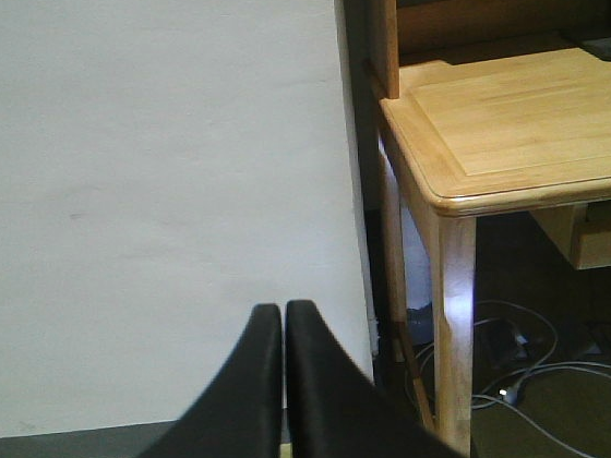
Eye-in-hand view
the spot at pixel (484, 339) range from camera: 54.2 inches.
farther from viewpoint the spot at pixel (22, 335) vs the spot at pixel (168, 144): The spot at pixel (22, 335).
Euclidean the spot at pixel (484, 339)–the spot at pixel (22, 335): 40.9 inches.
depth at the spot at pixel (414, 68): 35.2 inches.
